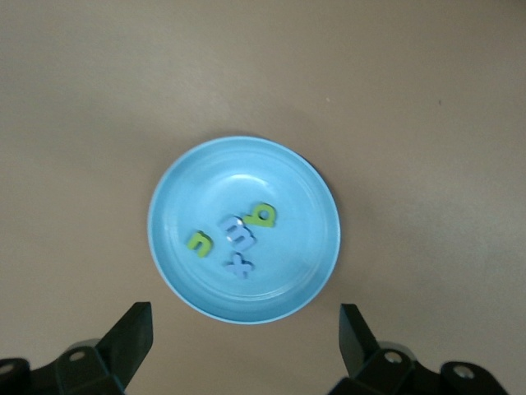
**The small green letter at pixel 200,240 is how far from the camera?**
roughly 347 millimeters

**Quick check: width of the blue plate?**
roughly 197 millimeters

**Where along the depth axis is the blue plate, counting from the camera?**
roughly 342 millimeters

